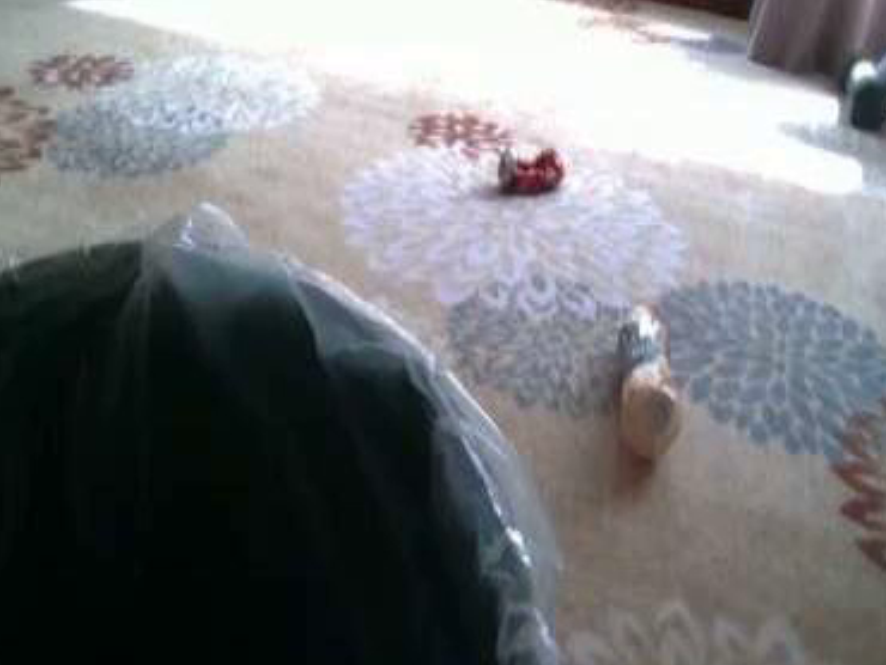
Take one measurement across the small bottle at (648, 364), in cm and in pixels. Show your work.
Real span ≈ 18.0 cm
Opposite edges: (647, 307), (652, 460)
Span in the image = √((652 - 647)² + (460 - 307)²) = 153 px
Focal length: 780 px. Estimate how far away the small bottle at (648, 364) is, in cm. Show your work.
Distance = focal length × real span / span in the image = 780 × 18.0 / 153 = 91.8 cm
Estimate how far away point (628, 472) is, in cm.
83.5
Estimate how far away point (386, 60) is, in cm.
186.6
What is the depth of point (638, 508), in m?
0.80
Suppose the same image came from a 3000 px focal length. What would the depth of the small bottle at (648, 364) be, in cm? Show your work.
Distance = focal length × real span / span in the image = 3000 × 18.0 / 153 = 352.9 cm
